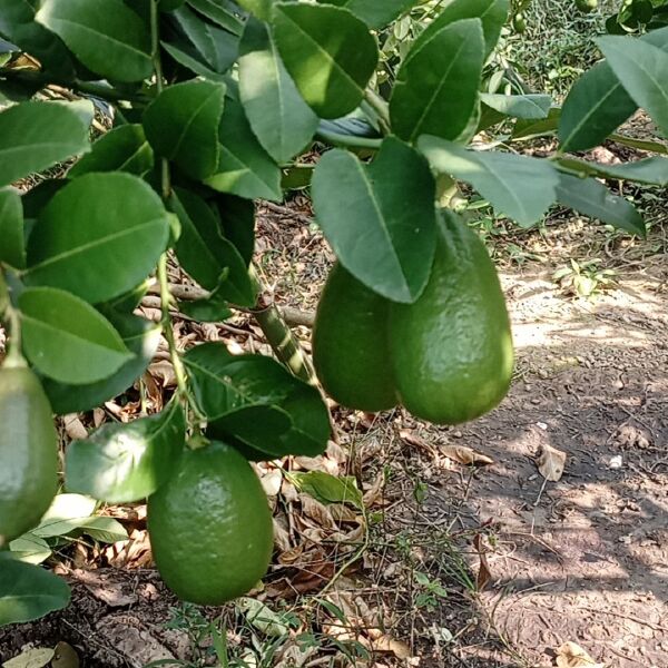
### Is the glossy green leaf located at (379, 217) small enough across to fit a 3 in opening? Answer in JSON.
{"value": true}

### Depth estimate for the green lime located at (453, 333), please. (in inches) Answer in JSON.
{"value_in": 22.1}

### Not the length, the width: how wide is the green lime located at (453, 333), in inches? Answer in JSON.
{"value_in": 2.0}

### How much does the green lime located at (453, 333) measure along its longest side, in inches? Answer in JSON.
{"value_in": 3.3}

